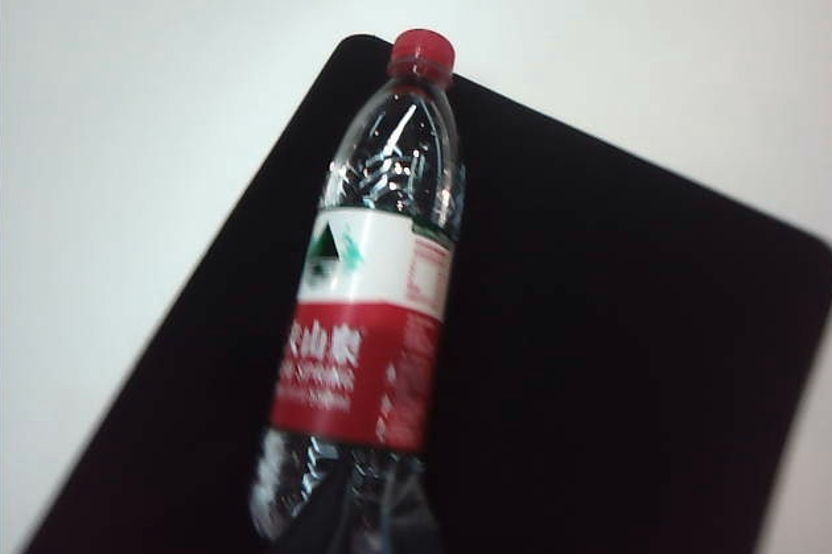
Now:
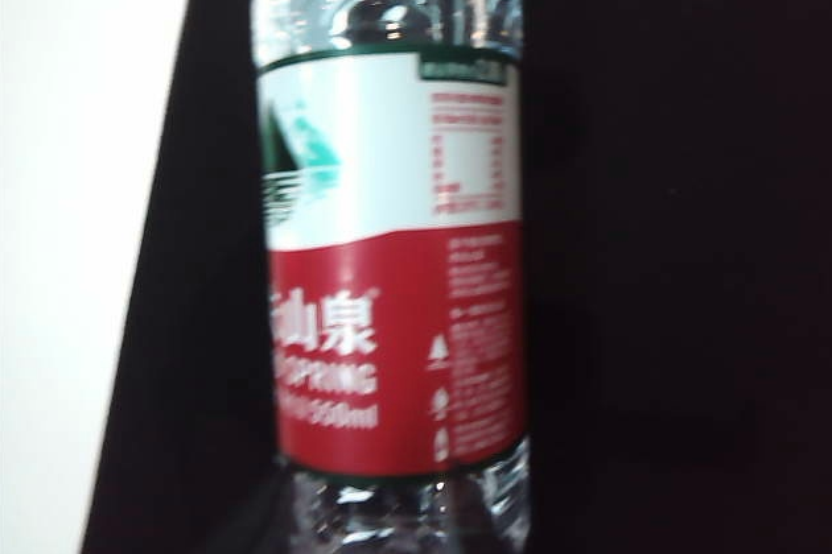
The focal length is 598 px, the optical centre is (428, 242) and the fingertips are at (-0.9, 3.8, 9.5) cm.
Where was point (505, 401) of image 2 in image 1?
[418, 424]
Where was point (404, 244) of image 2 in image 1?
[386, 309]
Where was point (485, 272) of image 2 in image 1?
[422, 340]
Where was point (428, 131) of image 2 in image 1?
[410, 256]
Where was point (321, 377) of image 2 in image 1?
[321, 373]
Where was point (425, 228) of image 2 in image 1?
[399, 304]
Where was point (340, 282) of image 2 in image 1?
[345, 322]
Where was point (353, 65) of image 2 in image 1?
[380, 216]
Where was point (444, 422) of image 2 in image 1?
[386, 419]
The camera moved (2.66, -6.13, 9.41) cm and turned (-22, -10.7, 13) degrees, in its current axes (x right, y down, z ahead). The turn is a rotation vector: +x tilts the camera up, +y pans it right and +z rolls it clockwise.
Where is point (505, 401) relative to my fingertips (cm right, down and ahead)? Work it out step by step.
In image 1: (418, 424)
Lens distortion: small
With the camera's turn undone = (418, 424) rotated by (22, 10.7, -13) degrees = (544, 176)
Disparity in y = 176 - 401 = -225 px
Pixels from centre = 176 - 242 = -66 px
Depth = (focal length * move down - pixels from centre * move ahead) / disparity = (598 * (-6.13) - (-66) * 9.41) / (-225) = (-3665.74 - (-621.06)) / (-225) = -3044.68 / (-225) = 13.5 cm
Right of the camera = (x - centre x) * depth / focal length = (505 - 428) * 13.5 / 598 = 1.7 cm
Down from the camera = (y - centre y) * depth / focal length = (401 - 242) * 13.5 / 598 = 3.6 cm
From the fingertips = (right, down, depth) - fingertips = (1.7, 3.6, 13.5) - (-0.9, 3.8, 9.5) = (2.6, -0.2, 4.0) cm
Would closing now pinch that exact spot? no
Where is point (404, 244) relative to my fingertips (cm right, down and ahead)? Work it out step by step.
In image 1: (386, 309)
Lens distortion: small
With the camera's turn undone = (386, 309) rotated by (22, 10.7, -13) degrees = (489, 71)
Disparity in y = 71 - 244 = -173 px
Pixels from centre = 71 - 242 = -171 px
Depth = (focal length * move down - pixels from centre * move ahead) / disparity = (598 * (-6.13) - (-171) * 9.41) / (-173) = (-3665.74 - (-1609.11)) / (-173) = -2056.63 / (-173) = 11.9 cm
Right of the camera = (x - centre x) * depth / focal length = (404 - 428) * 11.9 / 598 = -0.5 cm
Down from the camera = (y - centre y) * depth / focal length = (244 - 242) * 11.9 / 598 = 0.0 cm
From the fingertips = (right, down, depth) - fingertips = (-0.5, 0.0, 11.9) - (-0.9, 3.8, 9.5) = (0.4, -3.8, 2.4) cm
Would closing now pinch that exact spot? no
